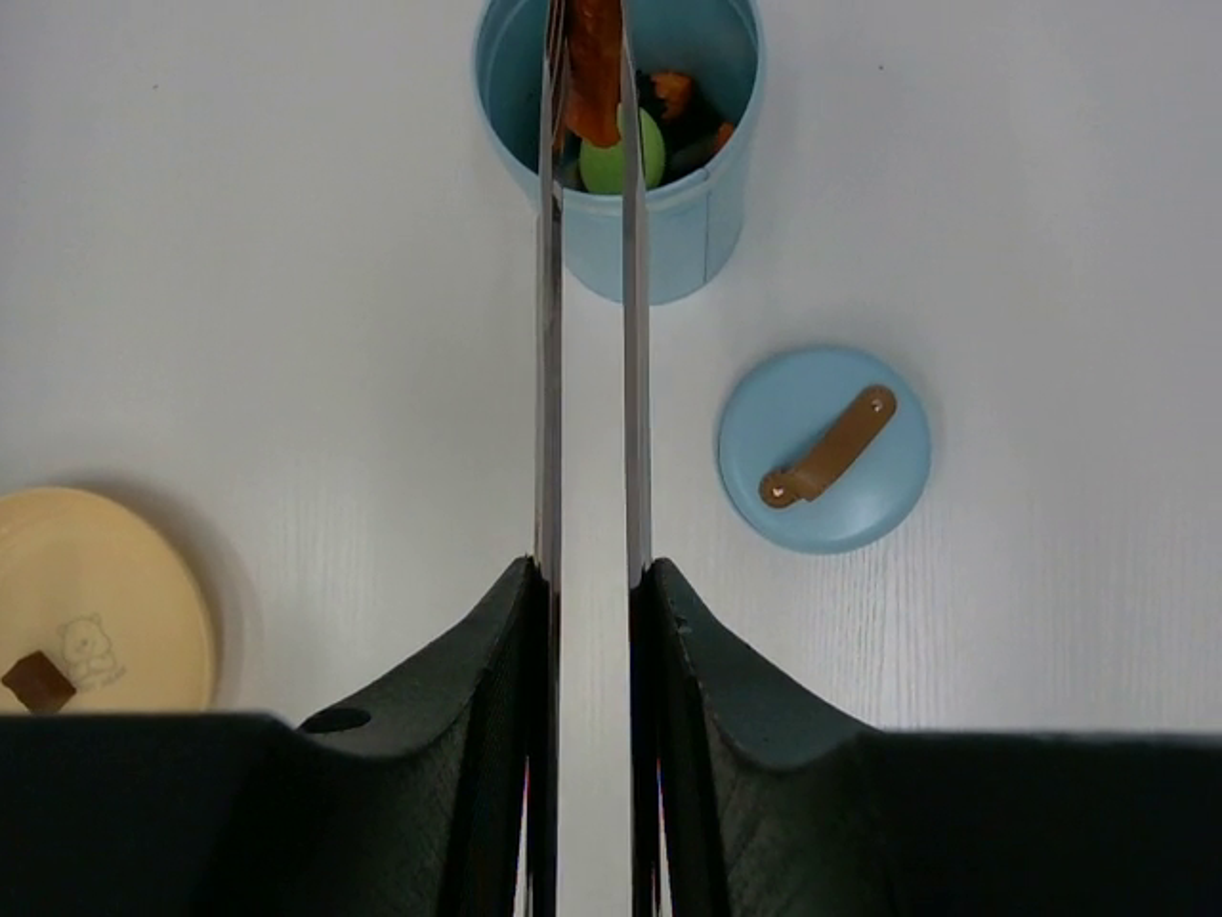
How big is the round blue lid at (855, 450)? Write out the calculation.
Physical span ≈ 10.5 cm
Opposite edges: (718, 450), (930, 450)
Span in pixels = 930 - 718 = 212 px
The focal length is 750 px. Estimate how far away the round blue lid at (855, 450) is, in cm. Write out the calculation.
Depth = focal length · physical span / span in pixels = 750 · 10.5 / 212 = 37.1 cm
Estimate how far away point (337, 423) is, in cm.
42.9
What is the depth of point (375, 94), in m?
0.431
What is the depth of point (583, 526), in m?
0.411
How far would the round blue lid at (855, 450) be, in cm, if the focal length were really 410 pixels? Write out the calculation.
Depth = focal length · physical span / span in pixels = 410 · 10.5 / 212 = 20.3 cm
